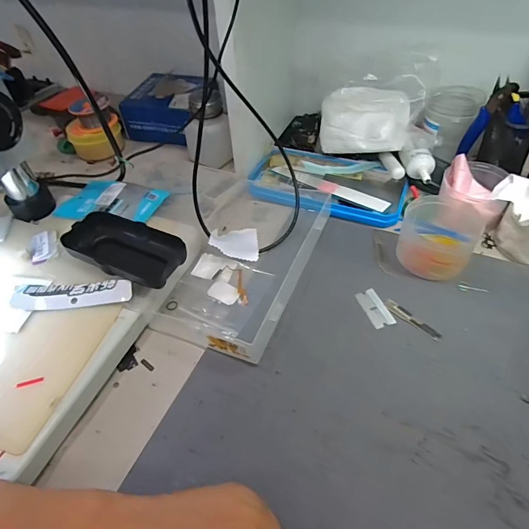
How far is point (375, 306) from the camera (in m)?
0.326
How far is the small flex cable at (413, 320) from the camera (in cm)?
31.9
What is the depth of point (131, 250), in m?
0.328
